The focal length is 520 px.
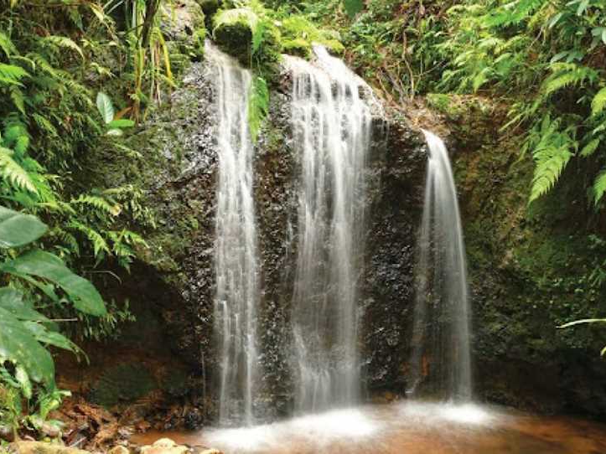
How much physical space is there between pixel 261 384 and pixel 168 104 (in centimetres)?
242

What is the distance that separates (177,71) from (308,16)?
3594mm

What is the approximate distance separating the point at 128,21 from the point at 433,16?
13.5 feet

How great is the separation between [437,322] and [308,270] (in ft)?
5.03

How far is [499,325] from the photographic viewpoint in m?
5.15

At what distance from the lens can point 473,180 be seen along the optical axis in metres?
5.37

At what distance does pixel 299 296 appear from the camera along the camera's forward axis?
467cm

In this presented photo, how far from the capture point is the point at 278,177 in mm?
4598

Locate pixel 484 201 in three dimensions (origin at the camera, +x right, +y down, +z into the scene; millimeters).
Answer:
(1888, -265, 5344)

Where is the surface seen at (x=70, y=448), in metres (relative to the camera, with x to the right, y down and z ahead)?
(-1.01, 0.97, 2.30)

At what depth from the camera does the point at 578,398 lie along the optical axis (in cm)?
490

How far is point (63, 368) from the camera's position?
11.7ft

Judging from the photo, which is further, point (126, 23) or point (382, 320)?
point (382, 320)

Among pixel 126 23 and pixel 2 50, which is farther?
pixel 126 23

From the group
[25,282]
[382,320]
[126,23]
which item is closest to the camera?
[25,282]

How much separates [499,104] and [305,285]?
288 cm

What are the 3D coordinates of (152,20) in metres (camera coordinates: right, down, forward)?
(-1.15, -1.58, 4.01)

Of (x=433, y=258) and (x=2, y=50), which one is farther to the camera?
(x=433, y=258)

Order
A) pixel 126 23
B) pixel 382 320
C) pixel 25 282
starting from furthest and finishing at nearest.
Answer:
pixel 382 320, pixel 126 23, pixel 25 282

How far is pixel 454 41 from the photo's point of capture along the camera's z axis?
6221mm

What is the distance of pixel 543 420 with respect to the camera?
15.7 feet

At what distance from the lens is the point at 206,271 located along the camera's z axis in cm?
408

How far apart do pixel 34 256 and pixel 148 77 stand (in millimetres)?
2837
